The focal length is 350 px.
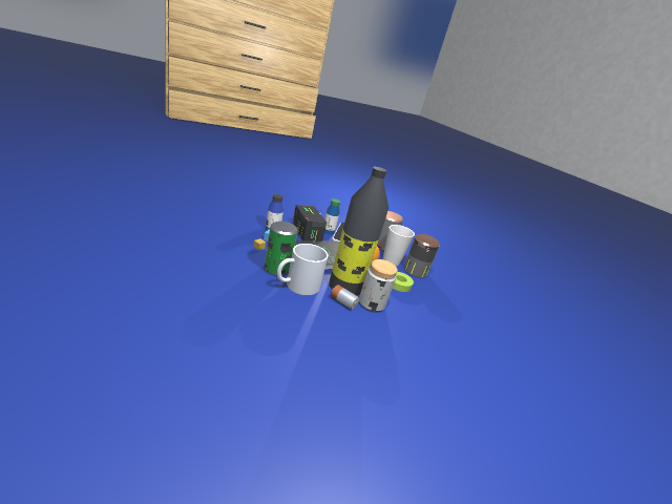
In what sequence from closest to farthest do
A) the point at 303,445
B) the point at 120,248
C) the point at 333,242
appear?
the point at 303,445 < the point at 120,248 < the point at 333,242

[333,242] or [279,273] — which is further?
[333,242]

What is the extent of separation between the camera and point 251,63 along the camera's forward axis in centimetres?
203.3

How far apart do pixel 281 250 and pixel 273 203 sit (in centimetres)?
24.1

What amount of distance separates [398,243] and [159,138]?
4.157 ft

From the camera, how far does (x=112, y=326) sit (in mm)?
622

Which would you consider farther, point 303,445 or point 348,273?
point 348,273

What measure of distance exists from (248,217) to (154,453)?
756 mm

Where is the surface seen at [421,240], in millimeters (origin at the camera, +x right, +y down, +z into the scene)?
(240, -31, 989)

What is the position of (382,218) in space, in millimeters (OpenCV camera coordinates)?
(104, -73, 782)

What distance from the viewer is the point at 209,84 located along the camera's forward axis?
1965mm

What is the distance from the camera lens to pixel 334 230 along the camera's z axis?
114.9 cm

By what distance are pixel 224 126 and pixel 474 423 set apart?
2.036m

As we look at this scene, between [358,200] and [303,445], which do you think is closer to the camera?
[303,445]

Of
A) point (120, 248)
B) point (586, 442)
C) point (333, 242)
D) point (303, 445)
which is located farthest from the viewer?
point (333, 242)

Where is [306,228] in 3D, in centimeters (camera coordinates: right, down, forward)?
(-8.8, -7.0, 103.9)

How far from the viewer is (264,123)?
2.152 meters

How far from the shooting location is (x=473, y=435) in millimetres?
596

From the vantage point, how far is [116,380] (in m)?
0.534

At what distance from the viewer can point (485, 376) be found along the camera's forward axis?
72.9 cm

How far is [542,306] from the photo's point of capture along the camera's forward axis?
105.4cm

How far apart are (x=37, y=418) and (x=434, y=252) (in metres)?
0.881

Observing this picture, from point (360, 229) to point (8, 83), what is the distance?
7.292 ft
